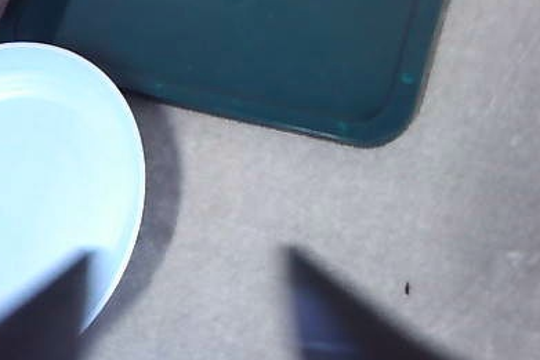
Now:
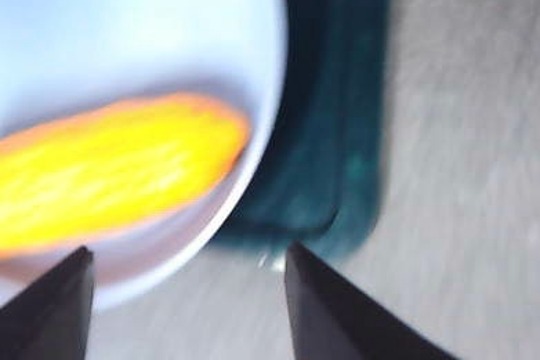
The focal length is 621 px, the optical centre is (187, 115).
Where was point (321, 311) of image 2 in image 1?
on the gripper
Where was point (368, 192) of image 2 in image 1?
[410, 98]
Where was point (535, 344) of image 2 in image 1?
[508, 211]
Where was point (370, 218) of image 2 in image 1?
[408, 116]
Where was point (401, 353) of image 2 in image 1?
on the gripper
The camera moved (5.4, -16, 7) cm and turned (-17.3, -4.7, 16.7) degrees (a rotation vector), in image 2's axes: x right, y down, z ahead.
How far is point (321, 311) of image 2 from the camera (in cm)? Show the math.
In image 1: it moves with the camera, so can't triangulate
Depth by eye ≈ 9.5 cm
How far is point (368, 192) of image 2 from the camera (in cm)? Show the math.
In image 1: (410, 98)
Lens distortion: small
Corrected for the turn = (410, 98) rotated by (17.3, 4.7, -16.7) degrees = (443, -179)
Shift in y = -179 - 192 = -371 px
Pixels from centre = -179 - 115 = -294 px
Depth = (focal length * move down - pixels from centre * move ahead) / shift = (621 * (-16) - (-294) * 7) / (-371) = (-9936 - (-2058)) / (-371) = -7878 / (-371) = 21.2 cm
